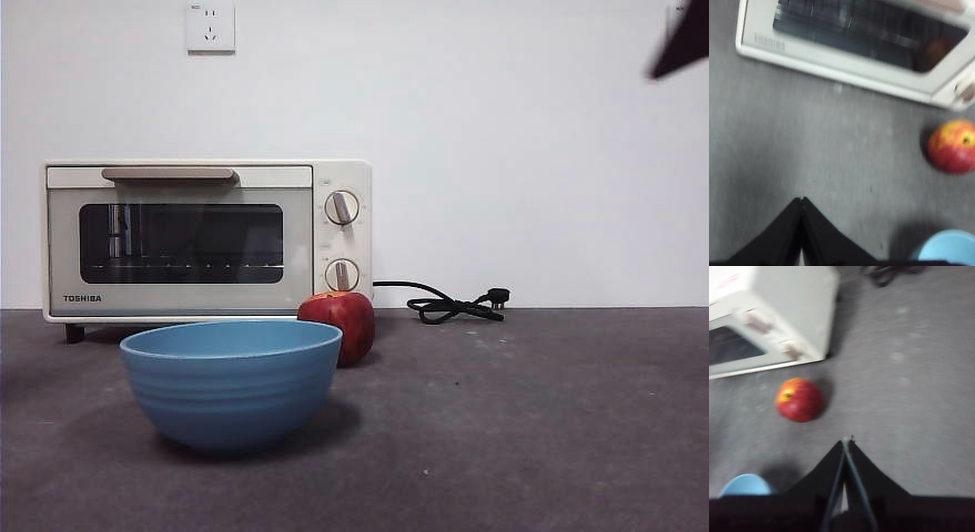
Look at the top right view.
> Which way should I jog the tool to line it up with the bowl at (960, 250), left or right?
Right
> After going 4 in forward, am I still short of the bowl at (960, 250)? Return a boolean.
True
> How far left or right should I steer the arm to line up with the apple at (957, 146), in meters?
Right: 0.211 m
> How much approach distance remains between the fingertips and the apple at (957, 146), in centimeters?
25.7 cm
